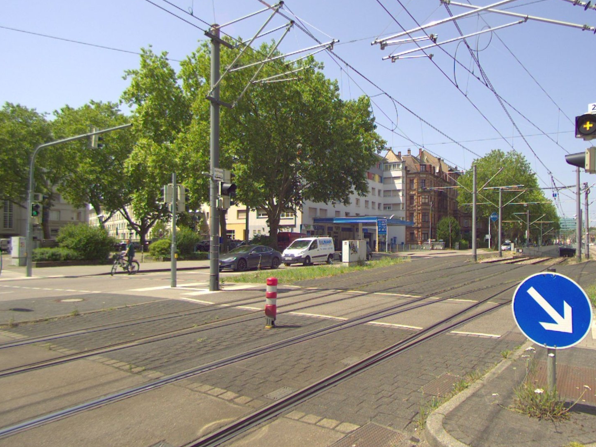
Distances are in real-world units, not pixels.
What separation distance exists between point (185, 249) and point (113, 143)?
2528 cm

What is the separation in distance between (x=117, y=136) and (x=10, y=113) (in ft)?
44.3

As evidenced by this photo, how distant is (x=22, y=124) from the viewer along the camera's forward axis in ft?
158

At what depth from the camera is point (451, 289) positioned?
11.3m

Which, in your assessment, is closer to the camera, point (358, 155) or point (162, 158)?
point (162, 158)

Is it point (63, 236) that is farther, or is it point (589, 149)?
point (63, 236)

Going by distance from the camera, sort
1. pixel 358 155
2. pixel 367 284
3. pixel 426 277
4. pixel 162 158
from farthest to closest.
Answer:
pixel 358 155 → pixel 162 158 → pixel 426 277 → pixel 367 284

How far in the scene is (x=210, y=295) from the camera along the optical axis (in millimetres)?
10180

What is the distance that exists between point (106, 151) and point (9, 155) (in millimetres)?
11237

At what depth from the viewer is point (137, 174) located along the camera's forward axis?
2164 inches

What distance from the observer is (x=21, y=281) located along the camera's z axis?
47.7 feet

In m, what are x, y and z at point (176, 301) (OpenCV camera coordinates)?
(-2.68, 1.68, 9.21)

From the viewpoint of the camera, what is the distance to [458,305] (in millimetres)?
8770

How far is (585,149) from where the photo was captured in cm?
692

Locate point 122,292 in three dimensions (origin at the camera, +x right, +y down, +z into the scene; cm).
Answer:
(-447, 169, 1069)

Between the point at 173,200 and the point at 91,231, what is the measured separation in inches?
595

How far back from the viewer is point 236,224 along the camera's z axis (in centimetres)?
7117

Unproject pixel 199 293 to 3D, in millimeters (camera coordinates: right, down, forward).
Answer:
(-2505, 1716, 10566)

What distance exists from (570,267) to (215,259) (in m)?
18.4

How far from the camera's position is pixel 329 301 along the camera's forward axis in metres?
9.31

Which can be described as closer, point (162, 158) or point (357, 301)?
point (357, 301)

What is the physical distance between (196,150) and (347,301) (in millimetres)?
28314

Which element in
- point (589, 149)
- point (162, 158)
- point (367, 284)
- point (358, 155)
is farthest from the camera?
point (358, 155)
